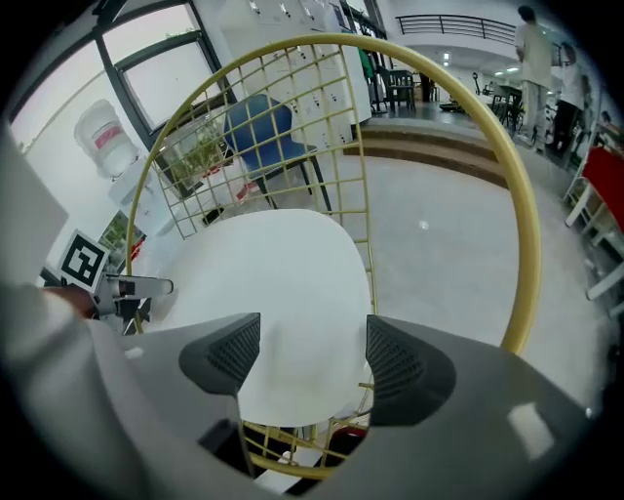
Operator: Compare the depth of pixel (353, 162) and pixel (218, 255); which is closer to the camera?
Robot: pixel (218, 255)
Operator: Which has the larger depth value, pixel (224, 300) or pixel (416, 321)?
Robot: pixel (416, 321)
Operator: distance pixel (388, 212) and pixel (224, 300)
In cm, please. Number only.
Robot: 89.1
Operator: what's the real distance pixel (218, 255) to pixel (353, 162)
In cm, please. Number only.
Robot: 150.3
